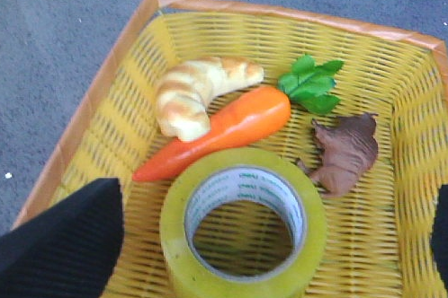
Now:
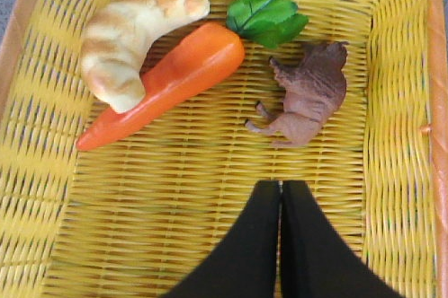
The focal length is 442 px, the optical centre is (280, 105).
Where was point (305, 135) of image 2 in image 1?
[343, 185]
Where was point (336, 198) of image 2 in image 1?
[371, 250]
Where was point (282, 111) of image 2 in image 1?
[320, 166]
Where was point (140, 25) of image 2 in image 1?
[209, 79]
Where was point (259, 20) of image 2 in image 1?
[303, 90]
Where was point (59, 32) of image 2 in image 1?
[139, 78]
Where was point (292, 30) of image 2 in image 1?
[326, 107]
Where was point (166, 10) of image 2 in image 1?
[230, 72]
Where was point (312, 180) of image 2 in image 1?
[349, 232]
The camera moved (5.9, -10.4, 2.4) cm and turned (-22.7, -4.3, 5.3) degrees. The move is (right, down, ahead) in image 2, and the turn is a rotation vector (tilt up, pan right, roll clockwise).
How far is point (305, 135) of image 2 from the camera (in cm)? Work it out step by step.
In image 1: (343, 185)
Lens distortion: small
Corrected for the turn = (343, 185) rotated by (22.7, 4.3, -5.3) degrees = (378, 0)
Parallax in y = 0 − 135 = -135 px
Pixels from centre = 0 − 105 = -105 px
Depth = (focal length × move down − pixels from centre × move ahead) ÷ parallax = (442 × (-10.4) − (-105) × 2.4) ÷ (-135) = (-4596.8 − (-252)) ÷ (-135) = -4344.8 ÷ (-135) = 32.2 cm
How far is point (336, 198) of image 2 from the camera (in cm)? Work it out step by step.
In image 1: (371, 250)
Lens distortion: small
Corrected for the turn = (371, 250) rotated by (22.7, 4.3, -5.3) degrees = (406, 61)
Parallax in y = 61 − 198 = -137 px
Pixels from centre = 61 − 105 = -44 px
Depth = (focal length × move down − pixels from centre × move ahead) ÷ parallax = (442 × (-10.4) − (-44) × 2.4) ÷ (-137) = (-4596.8 − (-105.6)) ÷ (-137) = -4491.2 ÷ (-137) = 32.8 cm
